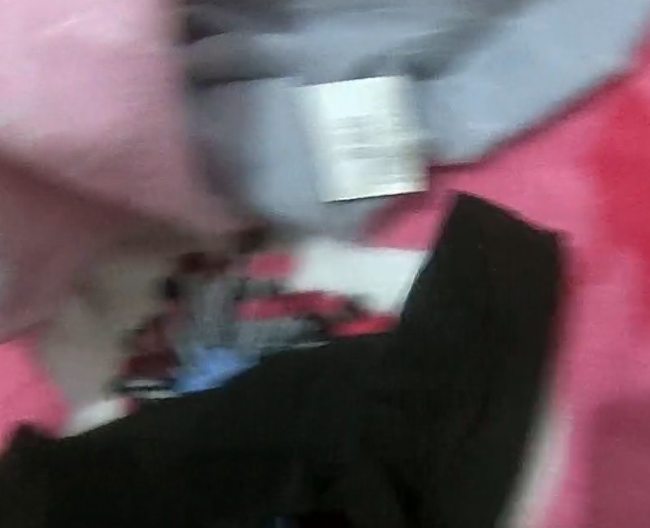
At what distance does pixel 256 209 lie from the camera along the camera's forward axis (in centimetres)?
23.6

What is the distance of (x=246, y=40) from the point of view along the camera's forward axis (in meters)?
0.22

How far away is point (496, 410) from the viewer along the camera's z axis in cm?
16.4

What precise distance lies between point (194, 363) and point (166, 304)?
33 millimetres

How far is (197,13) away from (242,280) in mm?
102

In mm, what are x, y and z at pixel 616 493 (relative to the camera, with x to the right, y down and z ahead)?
(83, 60, 154)

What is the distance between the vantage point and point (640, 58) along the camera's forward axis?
18.5 centimetres

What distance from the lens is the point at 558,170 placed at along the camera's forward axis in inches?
7.51

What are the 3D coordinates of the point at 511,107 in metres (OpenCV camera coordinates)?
(0.063, -0.054, 0.202)

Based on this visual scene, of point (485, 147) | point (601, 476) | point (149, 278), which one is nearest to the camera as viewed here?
point (601, 476)

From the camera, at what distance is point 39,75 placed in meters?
0.18

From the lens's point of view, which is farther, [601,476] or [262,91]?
[262,91]

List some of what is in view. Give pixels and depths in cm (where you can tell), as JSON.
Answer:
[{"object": "black garment", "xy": [350, 410]}, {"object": "white label", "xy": [367, 142], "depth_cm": 21.9}]

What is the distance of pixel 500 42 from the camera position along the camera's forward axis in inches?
8.28

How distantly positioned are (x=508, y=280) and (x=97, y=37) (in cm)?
14.5

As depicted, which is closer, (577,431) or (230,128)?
(577,431)

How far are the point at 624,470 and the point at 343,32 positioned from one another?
0.560 feet

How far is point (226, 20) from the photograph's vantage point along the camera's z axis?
21.7 centimetres
